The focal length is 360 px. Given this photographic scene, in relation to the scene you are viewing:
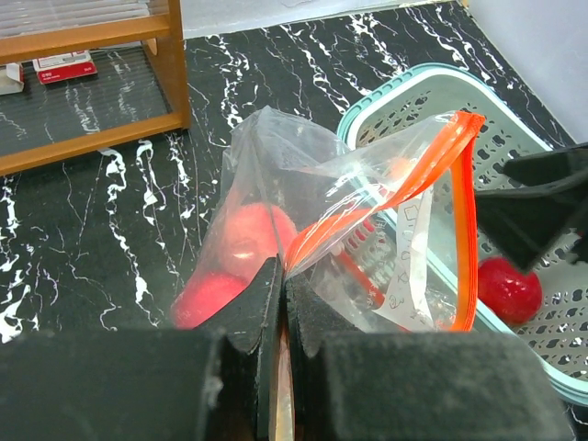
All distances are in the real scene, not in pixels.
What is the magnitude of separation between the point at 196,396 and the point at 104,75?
0.563m

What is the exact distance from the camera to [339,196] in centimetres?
14.9

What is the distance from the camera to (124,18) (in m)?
0.331

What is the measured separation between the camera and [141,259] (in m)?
0.396

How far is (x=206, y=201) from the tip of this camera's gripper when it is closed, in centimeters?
31.0

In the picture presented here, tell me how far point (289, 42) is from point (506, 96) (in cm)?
39.0

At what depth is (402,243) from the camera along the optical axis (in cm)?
19.8

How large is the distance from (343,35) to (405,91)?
347 mm

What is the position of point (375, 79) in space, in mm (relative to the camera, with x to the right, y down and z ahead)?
(143, -233, 583)

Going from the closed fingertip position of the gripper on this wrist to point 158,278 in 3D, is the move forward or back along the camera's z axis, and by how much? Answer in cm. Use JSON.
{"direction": "forward", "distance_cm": 24.1}

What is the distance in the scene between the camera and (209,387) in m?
0.034

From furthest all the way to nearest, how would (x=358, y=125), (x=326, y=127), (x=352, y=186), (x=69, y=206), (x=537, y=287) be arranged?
(x=326, y=127) → (x=69, y=206) → (x=537, y=287) → (x=358, y=125) → (x=352, y=186)

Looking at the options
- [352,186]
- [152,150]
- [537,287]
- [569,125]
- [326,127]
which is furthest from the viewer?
[569,125]

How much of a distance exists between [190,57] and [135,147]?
17.9 cm

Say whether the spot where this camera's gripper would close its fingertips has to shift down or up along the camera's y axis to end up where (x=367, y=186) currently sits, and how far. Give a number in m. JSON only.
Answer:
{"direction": "up", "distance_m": 0.034}

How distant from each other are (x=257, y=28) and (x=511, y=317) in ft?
1.791

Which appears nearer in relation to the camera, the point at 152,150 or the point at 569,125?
the point at 152,150

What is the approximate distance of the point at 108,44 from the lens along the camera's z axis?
0.321 meters

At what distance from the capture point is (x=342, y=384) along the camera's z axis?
3.1cm

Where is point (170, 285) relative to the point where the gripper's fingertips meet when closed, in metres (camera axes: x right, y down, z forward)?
(-0.125, 0.049, 0.241)

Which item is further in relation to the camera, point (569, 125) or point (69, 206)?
point (569, 125)

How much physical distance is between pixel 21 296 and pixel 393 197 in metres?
0.390

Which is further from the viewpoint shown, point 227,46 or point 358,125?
point 227,46

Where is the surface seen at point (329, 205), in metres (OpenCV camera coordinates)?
(0.017, -0.007, 0.148)

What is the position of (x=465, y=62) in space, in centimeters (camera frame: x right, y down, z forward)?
(32.2, -29.1, 64.4)

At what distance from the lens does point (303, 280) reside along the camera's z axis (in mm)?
122

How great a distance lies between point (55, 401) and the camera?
0.030 metres
